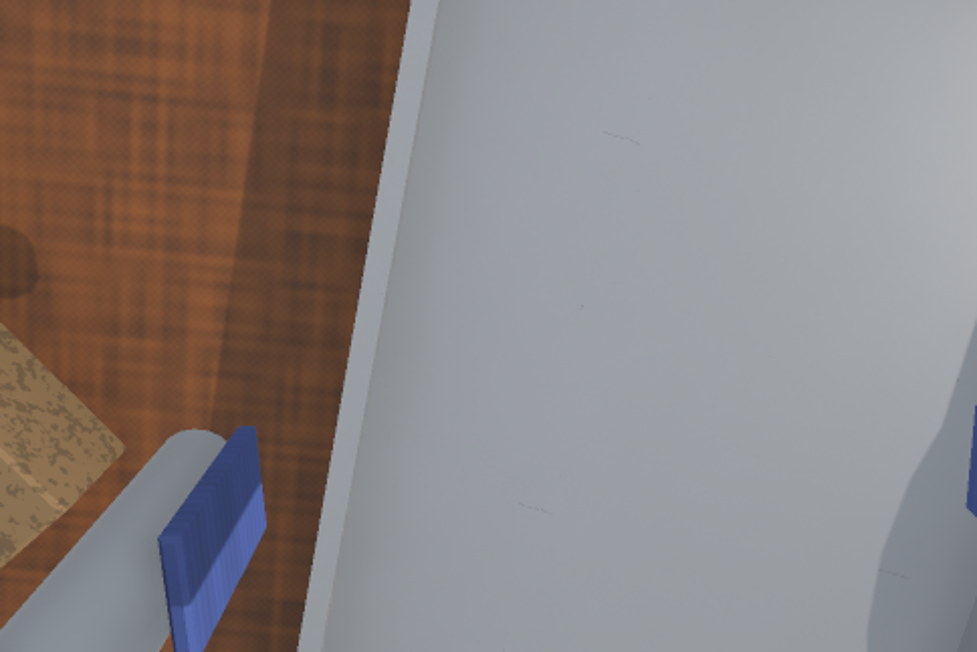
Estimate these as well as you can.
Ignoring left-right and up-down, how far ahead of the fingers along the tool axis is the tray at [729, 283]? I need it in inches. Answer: 2.9
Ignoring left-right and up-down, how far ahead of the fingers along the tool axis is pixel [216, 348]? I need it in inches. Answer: 2.9
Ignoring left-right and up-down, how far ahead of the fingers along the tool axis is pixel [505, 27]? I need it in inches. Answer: 2.9
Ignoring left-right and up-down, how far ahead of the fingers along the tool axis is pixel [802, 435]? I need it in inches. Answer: 2.9
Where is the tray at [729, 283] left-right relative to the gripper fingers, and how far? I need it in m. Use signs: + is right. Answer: 0.030
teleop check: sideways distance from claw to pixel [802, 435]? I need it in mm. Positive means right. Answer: 46
